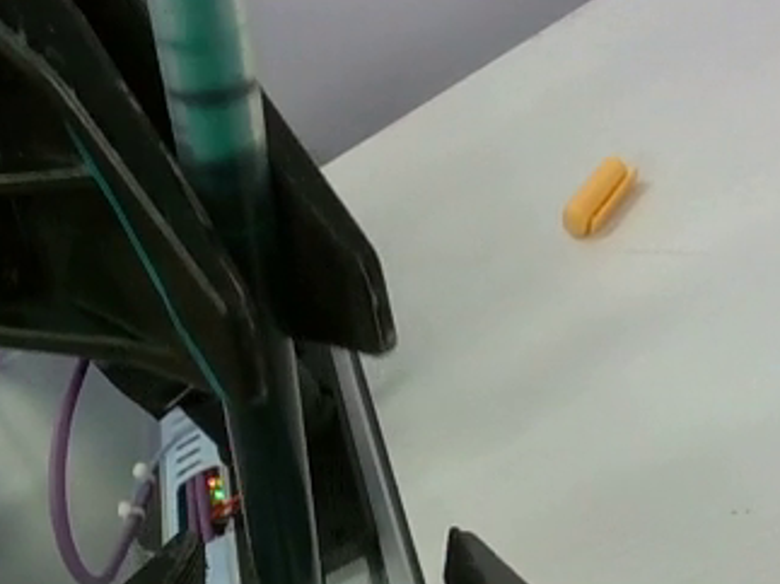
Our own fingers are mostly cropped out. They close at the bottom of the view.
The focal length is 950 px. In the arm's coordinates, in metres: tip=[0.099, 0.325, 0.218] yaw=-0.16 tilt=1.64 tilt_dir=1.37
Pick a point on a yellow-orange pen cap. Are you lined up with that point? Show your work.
Yellow-orange pen cap: pixel (590, 208)
Where the gripper would land, going straight down: (323, 560)
Offset right in the picture ≈ 0.052 m
Offset up in the picture ≈ 0.326 m
Picture right, in the arm's axes = (cos(yaw), sin(yaw)) = (cos(-0.16), sin(-0.16)) = (0.987, -0.159)
Picture up, in the arm's axes = (-sin(yaw), cos(yaw)) = (0.159, 0.987)
Move = offset right × picture right + offset up × picture up = 0.052 × (0.987, -0.159) + 0.326 × (0.159, 0.987) = (0.103, 0.313) m
Target = tip + move = (0.099, 0.325) + (0.103, 0.313) = (0.202, 0.638) m
Distance to move = √(0.103² + 0.313²) = 0.330 m
Lined up (within 0.02 m)? 0.330 ≥ 0.02, so no
